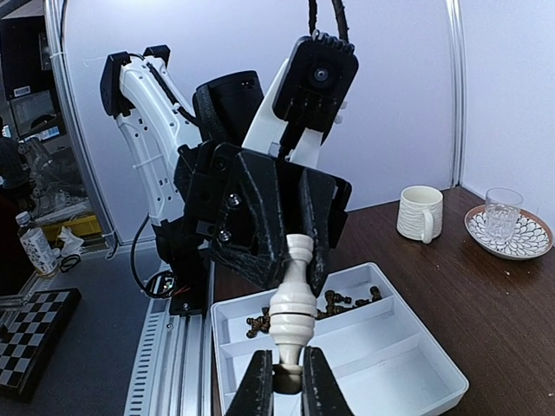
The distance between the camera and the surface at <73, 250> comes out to 71.3 centimeters.
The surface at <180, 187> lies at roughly 30.7 centimeters from the camera.
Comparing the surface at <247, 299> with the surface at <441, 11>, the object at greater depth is the surface at <441, 11>.
